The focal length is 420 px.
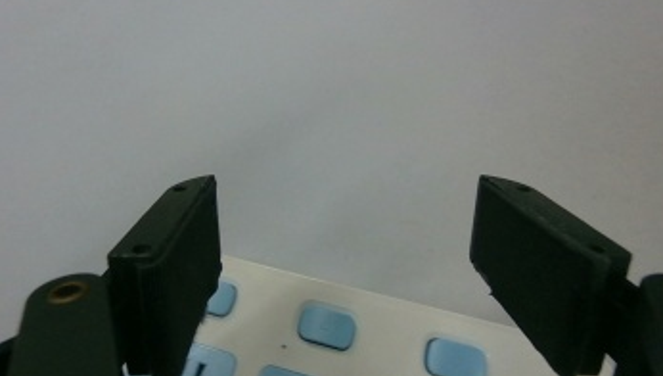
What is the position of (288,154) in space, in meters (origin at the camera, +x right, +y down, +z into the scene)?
(-0.022, -0.017, 0.208)

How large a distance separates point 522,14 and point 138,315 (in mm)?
281

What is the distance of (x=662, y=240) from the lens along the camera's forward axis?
19.4 centimetres

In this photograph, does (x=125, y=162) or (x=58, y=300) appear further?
(x=125, y=162)

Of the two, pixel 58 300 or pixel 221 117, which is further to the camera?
pixel 221 117

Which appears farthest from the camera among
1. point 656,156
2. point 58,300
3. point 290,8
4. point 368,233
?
point 290,8

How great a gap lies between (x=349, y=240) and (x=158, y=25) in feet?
0.597

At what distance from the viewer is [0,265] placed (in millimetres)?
180

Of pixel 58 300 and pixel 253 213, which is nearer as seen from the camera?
pixel 58 300

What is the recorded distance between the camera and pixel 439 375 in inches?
5.30

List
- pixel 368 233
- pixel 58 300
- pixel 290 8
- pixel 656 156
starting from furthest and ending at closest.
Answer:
1. pixel 290 8
2. pixel 656 156
3. pixel 368 233
4. pixel 58 300

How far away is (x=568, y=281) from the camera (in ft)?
0.243

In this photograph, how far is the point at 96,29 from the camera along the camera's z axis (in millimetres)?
250

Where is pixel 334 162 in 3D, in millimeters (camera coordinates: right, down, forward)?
(1, -13, 206)

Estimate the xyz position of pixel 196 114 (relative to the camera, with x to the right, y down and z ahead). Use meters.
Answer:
(-0.073, -0.040, 0.219)

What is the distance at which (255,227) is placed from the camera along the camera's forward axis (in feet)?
0.623

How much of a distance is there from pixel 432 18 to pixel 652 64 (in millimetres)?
129

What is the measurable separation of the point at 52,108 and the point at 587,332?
0.256m

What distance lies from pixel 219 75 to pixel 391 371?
17.7cm

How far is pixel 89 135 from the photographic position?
213 mm

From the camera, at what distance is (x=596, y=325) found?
71 mm

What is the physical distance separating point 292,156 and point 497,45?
14.3 cm

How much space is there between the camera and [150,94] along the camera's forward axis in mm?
225
